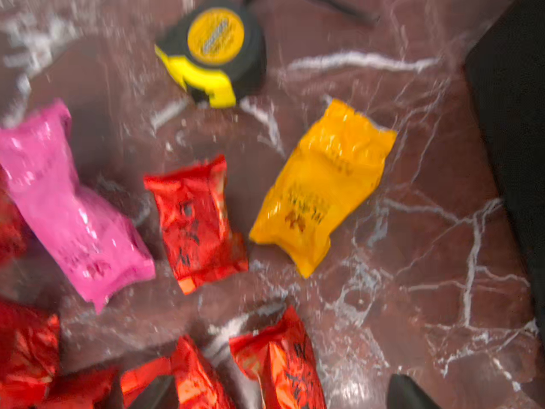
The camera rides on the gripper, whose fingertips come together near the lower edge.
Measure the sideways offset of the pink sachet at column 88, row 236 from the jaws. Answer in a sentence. The lateral offset of the pink sachet at column 88, row 236 from the gripper fingertips is 12.4 centimetres to the left.
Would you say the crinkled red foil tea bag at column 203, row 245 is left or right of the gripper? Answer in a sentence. Aligning the TCP with the crinkled red foil tea bag at column 203, row 245 requires a shift to the left.
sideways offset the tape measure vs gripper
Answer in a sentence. The left/right gap between the gripper fingers and the tape measure measures 5.1 centimetres to the left.
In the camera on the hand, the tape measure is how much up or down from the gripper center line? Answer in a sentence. According to the wrist camera, the tape measure sits relative to the claw's center line at 9.8 centimetres up.
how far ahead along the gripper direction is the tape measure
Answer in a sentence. Measured along the approach axis, the fingertips are short of the tape measure by 17.3 centimetres.
